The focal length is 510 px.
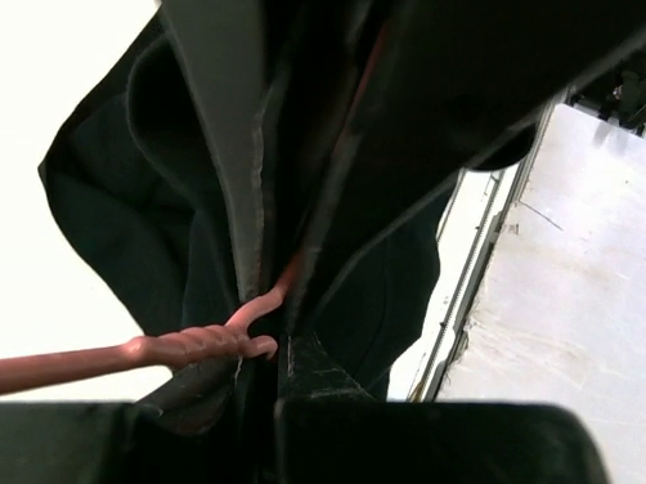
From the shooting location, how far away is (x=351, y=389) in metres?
0.087

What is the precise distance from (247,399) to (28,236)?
359mm

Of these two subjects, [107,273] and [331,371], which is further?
[107,273]

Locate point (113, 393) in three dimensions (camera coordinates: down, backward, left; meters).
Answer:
(0.113, -0.364, 0.156)

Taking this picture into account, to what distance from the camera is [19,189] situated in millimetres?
384

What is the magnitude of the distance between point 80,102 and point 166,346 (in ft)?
1.215

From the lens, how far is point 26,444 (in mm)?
31

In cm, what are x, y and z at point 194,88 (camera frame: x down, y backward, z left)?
(-2.2, -7.3, 1.8)

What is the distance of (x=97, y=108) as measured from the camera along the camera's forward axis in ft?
1.274

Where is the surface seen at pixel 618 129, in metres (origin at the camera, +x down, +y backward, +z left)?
(-0.091, -0.424, -0.239)

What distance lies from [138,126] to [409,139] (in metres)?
0.106

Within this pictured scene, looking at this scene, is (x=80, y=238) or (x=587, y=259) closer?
(x=80, y=238)

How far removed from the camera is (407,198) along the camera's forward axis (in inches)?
2.88

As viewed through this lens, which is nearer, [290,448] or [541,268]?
[290,448]

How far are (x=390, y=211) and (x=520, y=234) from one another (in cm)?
35.9

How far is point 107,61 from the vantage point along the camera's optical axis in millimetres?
405

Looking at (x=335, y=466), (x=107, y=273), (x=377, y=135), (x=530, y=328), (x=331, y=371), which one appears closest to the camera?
(x=335, y=466)

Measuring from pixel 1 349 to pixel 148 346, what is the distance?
1.211 feet

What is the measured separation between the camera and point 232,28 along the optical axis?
0.061 m

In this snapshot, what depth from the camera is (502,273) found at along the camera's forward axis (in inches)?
15.75

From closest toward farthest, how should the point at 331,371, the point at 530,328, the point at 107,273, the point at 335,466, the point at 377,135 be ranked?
the point at 335,466 < the point at 377,135 < the point at 331,371 < the point at 107,273 < the point at 530,328

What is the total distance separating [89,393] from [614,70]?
48.7 cm

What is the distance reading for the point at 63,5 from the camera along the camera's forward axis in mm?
409
